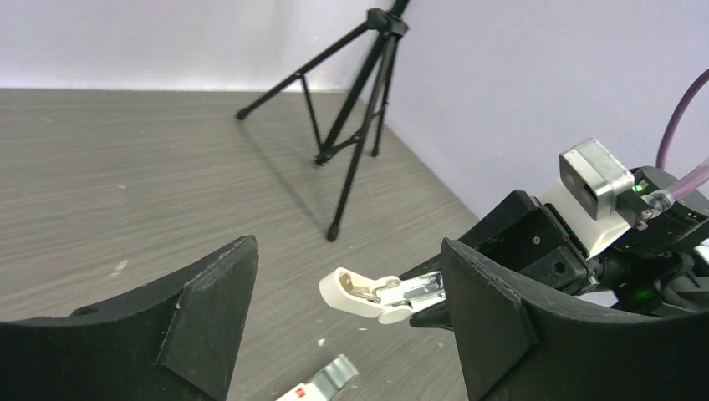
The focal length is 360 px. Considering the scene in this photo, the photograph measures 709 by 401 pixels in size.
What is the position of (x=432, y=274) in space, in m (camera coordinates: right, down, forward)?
(0.062, 0.057, 0.284)

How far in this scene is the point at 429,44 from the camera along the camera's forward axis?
84.4 cm

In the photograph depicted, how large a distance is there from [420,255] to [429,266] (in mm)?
355

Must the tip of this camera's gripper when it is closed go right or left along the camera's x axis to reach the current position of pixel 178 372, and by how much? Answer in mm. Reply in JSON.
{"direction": "left", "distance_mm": 37}

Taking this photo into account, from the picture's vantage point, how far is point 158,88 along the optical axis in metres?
0.626

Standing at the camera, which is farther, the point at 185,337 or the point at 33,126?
the point at 33,126

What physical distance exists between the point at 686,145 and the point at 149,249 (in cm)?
81.5

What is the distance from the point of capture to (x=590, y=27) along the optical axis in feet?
2.099

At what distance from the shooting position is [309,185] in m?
0.630

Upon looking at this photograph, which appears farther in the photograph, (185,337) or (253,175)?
(253,175)

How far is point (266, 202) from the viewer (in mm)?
556

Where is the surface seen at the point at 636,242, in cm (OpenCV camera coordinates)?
(22.2, 3.2, 28.1)

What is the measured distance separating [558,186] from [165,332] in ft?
0.901

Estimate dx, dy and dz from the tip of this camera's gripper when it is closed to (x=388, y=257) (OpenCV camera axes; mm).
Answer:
(59, 74, 444)

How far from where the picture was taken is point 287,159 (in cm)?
65.3

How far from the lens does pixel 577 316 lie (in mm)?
67

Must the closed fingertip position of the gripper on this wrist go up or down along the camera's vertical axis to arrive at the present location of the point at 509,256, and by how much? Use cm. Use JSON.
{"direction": "down", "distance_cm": 2.5}

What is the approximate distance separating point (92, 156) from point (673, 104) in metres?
0.884

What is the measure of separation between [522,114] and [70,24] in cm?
78.4

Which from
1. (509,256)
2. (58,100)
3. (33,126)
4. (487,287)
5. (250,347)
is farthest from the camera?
(58,100)

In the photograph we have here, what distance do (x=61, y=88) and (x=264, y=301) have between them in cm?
44.3

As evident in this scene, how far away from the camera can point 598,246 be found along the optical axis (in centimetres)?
24.4

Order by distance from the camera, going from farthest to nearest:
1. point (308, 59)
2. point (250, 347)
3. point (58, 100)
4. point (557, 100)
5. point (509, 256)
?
point (308, 59) > point (557, 100) > point (58, 100) > point (250, 347) > point (509, 256)

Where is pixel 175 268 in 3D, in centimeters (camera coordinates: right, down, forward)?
(-20.8, 7.8, 41.7)

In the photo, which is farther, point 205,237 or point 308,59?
point 308,59

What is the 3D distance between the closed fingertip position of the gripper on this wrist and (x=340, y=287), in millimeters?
88

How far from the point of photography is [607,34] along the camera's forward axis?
2.053ft
